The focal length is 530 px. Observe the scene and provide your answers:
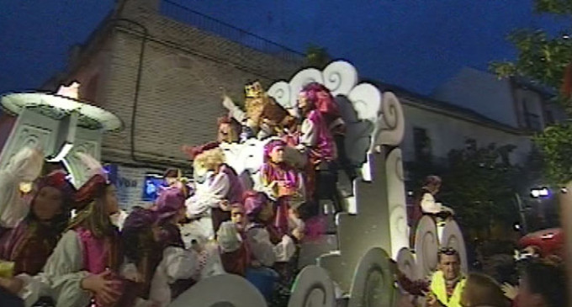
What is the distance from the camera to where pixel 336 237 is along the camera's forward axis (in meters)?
4.20

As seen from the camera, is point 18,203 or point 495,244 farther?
point 495,244

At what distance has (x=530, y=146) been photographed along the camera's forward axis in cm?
2006

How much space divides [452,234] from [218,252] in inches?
125

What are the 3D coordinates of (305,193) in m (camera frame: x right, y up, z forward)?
(0.16, -0.32, 4.38)

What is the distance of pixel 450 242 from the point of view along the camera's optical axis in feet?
17.6

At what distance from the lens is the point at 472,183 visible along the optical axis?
14477 mm

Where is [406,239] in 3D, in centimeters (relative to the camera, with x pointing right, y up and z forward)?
(107, -76, 475)

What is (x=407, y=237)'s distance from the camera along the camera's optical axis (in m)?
4.77

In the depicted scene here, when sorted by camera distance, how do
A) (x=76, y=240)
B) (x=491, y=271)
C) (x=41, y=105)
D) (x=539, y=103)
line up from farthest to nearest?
(x=539, y=103)
(x=491, y=271)
(x=41, y=105)
(x=76, y=240)

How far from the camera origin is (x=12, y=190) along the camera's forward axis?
8.49ft

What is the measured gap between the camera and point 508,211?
15.2 metres

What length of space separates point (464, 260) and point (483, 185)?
9580 millimetres

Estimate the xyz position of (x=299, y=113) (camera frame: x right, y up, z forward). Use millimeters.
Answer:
(128, 372, 4922)

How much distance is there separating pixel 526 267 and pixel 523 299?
0.75ft

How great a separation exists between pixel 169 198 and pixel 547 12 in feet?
17.4

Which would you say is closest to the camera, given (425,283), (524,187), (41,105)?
(41,105)

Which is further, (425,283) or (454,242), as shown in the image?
(454,242)

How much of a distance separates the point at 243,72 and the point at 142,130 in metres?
2.83

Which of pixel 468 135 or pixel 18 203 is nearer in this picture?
pixel 18 203

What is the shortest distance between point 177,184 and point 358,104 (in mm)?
2005

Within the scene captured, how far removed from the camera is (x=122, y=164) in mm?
8453

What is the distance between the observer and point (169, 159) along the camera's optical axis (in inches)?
354
